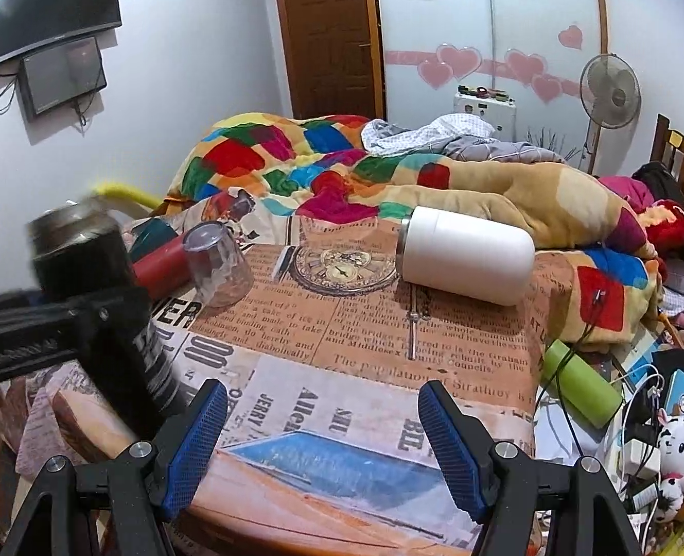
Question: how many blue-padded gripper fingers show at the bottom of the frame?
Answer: There are two blue-padded fingers.

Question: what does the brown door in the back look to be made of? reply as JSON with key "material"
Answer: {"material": "wood"}

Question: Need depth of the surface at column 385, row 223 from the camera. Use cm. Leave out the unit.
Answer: 57.6

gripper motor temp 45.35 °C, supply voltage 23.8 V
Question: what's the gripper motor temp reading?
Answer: 45.35 °C

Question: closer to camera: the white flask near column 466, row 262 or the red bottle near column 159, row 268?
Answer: white flask

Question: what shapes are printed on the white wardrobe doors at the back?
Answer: They have pink hearts on them.

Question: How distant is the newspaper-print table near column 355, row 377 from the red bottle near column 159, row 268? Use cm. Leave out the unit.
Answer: 28.0

